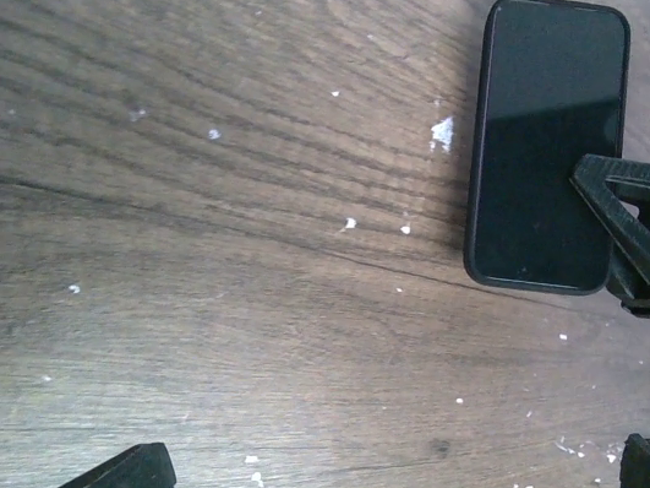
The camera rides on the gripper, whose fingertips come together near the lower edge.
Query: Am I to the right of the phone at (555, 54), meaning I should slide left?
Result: no
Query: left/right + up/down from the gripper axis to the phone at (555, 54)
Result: Go 3.3 inches right and 3.2 inches up.
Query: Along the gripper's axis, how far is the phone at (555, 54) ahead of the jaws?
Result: 8.0 inches along the approach axis.
